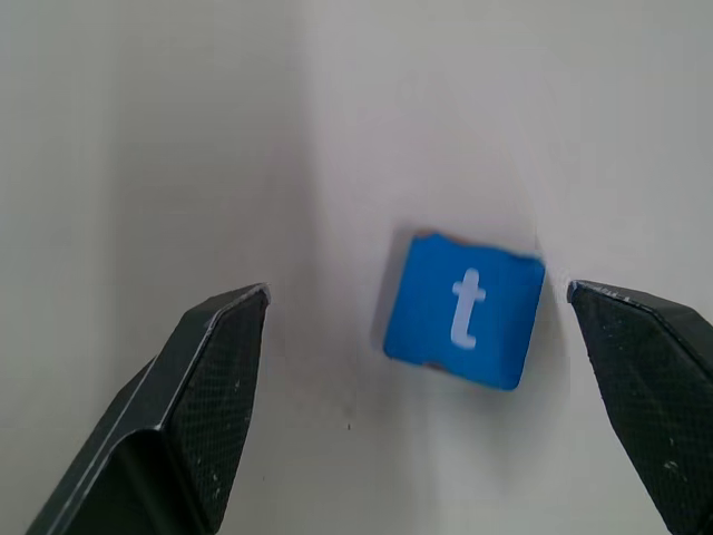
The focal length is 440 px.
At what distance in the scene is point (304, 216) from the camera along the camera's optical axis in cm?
11.8

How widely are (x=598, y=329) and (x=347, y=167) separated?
0.237ft

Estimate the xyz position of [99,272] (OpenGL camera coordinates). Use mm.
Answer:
(-66, -1, -115)

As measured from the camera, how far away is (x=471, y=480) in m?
0.10

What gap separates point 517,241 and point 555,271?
0.01 m

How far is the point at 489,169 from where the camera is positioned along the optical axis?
0.12m

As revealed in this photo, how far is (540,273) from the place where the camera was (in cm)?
10.5

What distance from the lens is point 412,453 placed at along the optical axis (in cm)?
10.5

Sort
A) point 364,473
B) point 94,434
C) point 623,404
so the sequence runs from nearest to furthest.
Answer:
point 94,434 < point 623,404 < point 364,473

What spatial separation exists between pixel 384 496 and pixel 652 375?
0.209 feet

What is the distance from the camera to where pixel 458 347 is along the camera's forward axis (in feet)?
0.33

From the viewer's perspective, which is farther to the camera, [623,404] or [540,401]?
[540,401]

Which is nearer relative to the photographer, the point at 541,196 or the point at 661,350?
the point at 661,350

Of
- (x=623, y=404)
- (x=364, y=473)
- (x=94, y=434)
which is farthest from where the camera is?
(x=364, y=473)

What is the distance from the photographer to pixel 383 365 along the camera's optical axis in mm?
109

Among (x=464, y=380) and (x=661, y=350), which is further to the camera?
(x=464, y=380)

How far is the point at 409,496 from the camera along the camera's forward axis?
4.07 inches

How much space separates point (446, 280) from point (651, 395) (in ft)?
0.15

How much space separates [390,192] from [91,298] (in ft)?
0.27

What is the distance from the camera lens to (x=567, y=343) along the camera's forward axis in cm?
10.9

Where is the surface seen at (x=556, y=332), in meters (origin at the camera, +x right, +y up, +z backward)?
(0.052, -0.016, -0.110)

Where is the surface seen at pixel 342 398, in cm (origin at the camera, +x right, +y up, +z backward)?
(-0.2, -3.2, -10.7)
